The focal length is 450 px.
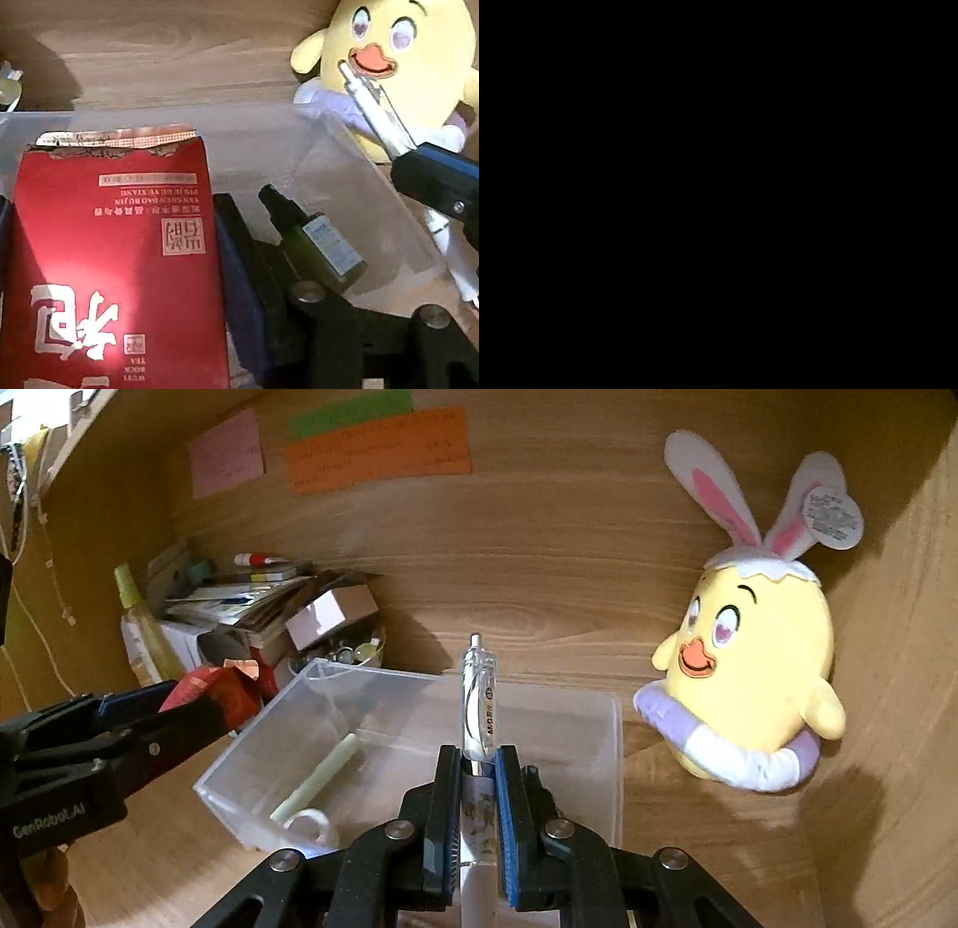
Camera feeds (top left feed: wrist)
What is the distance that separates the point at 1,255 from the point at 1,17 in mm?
275

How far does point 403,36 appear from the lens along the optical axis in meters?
0.340

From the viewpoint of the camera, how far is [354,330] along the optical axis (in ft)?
0.257

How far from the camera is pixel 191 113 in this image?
11.25 inches

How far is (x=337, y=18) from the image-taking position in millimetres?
399

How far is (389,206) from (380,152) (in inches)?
4.23

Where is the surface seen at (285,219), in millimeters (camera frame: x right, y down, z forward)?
(32, 18, 311)

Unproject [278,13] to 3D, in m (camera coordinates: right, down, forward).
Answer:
(0.043, -0.171, 0.408)

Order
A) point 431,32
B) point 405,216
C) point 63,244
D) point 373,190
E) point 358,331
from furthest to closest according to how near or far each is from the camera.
1. point 431,32
2. point 373,190
3. point 405,216
4. point 63,244
5. point 358,331

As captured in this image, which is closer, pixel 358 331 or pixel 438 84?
pixel 358 331

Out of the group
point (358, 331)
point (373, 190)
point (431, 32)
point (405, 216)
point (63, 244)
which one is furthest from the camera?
point (431, 32)

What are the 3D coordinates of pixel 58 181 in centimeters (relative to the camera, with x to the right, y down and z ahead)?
(-4.6, -0.2, 10.9)

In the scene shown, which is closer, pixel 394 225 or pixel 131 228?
pixel 131 228

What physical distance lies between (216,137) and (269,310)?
240 millimetres

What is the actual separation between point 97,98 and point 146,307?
32.6 cm

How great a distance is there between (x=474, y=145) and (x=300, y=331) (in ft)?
1.368

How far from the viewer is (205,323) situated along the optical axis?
98 millimetres

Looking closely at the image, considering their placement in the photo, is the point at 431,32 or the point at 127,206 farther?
the point at 431,32

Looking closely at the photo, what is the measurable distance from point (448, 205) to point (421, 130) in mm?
197

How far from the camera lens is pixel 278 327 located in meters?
0.081

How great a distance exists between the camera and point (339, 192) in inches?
13.24

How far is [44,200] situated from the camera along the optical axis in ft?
0.346

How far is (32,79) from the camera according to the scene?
33.7 cm
